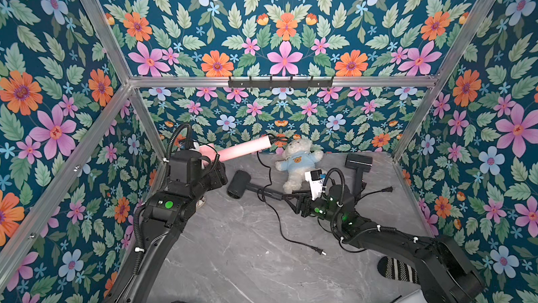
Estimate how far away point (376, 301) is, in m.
0.809
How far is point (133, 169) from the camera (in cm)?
103.6
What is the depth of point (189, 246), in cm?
93.0
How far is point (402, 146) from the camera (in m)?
1.197
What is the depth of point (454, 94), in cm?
88.8
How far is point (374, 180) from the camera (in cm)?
113.0
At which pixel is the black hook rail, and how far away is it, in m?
(270, 83), 0.942 m
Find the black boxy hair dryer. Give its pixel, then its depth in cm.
(362, 163), 112.2 cm
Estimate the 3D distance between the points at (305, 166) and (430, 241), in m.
0.633
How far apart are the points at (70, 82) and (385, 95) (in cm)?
110.0
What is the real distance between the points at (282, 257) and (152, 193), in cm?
66.7
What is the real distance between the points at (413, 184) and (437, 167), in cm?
17.0
